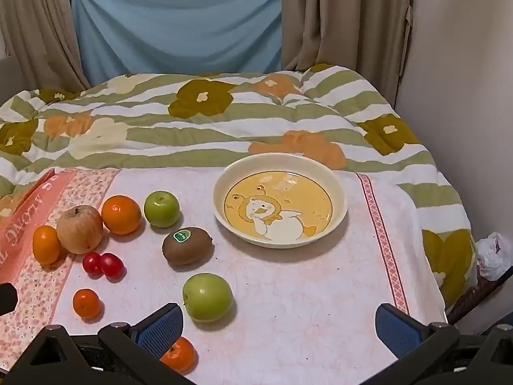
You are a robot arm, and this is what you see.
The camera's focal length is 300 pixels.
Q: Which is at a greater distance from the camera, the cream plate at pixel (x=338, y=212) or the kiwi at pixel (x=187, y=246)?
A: the cream plate
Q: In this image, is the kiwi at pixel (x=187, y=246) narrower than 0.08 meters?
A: yes
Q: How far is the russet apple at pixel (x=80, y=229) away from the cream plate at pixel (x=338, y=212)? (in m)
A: roughly 0.366 meters
